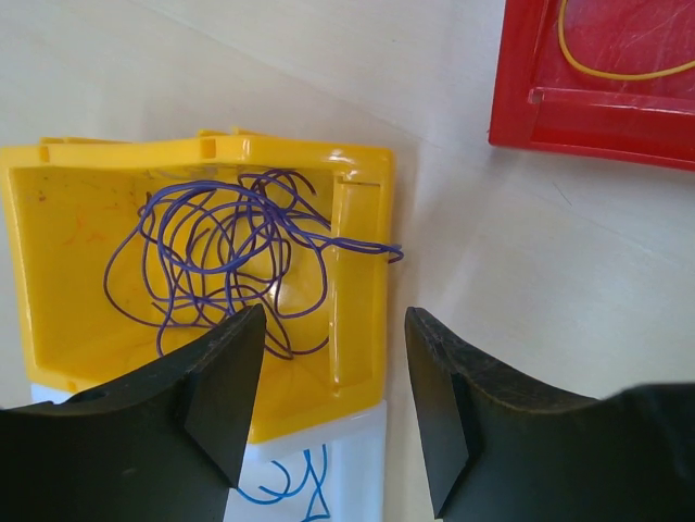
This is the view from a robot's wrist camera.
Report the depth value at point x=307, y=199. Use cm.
22cm
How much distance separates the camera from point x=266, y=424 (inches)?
7in
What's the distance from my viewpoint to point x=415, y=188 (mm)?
205mm
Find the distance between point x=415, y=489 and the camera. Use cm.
24cm
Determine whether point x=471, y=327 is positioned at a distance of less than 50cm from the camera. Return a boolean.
true
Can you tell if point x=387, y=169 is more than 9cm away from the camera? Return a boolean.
true
